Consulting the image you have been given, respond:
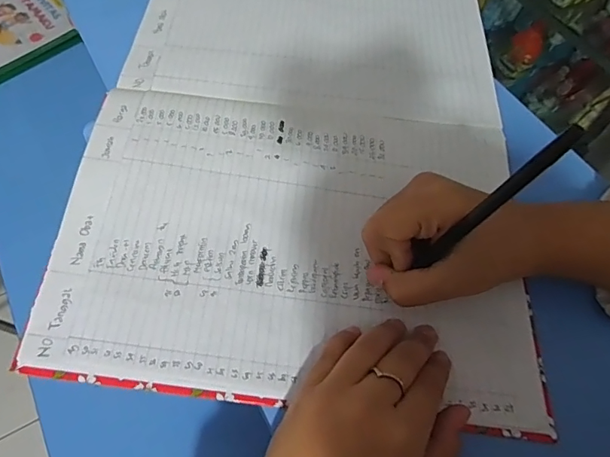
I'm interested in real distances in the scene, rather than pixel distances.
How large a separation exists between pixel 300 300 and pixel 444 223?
98 mm

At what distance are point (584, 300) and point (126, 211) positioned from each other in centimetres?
30.3

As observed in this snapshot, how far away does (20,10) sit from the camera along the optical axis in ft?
2.69

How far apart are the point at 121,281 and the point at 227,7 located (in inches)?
10.47

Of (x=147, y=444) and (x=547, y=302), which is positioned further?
(x=147, y=444)

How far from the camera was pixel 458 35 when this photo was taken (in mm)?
399

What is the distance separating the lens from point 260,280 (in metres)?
0.29

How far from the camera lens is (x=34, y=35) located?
0.80 meters

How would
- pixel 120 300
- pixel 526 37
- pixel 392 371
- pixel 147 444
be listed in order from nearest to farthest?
1. pixel 392 371
2. pixel 120 300
3. pixel 147 444
4. pixel 526 37

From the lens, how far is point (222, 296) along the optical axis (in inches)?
10.98

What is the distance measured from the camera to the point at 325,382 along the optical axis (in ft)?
0.76

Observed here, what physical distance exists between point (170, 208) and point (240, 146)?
0.07 metres

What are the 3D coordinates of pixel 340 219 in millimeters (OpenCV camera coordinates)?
(23, -7, 312)

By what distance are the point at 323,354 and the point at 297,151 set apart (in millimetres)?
142

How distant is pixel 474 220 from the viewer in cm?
24.2

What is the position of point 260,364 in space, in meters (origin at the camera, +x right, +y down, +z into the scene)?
(-0.027, 0.078, 0.266)

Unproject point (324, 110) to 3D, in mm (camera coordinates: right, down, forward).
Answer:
(14, -92, 342)

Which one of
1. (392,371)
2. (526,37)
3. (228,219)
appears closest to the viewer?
(392,371)

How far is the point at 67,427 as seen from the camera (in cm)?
53.7

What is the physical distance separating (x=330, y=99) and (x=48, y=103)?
0.67m

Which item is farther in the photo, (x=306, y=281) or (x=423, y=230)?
(x=306, y=281)

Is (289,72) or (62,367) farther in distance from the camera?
(289,72)

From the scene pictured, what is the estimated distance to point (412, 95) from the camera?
360 millimetres
